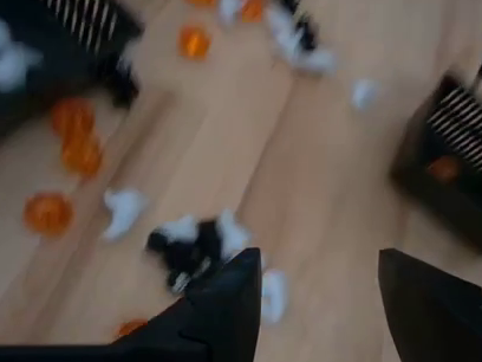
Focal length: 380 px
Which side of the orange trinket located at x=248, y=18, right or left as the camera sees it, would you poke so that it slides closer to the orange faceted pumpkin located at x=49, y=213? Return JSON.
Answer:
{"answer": "right"}
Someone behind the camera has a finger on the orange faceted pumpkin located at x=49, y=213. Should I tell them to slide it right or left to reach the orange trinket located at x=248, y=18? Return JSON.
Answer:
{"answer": "right"}
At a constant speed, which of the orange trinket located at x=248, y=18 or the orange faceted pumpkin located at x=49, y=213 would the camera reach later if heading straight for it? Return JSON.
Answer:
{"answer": "the orange trinket"}
